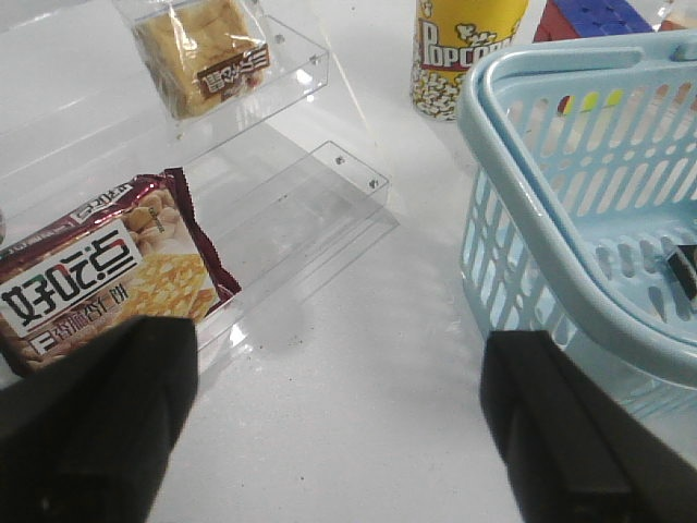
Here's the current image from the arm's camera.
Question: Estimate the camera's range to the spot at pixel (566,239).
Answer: 25 centimetres

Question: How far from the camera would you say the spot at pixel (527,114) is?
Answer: 37 centimetres

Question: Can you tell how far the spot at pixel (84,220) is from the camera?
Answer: 32 centimetres

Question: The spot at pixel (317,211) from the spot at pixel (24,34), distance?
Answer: 46 centimetres

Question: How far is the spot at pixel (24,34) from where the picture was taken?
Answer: 66 centimetres

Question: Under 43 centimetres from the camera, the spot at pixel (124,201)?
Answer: yes

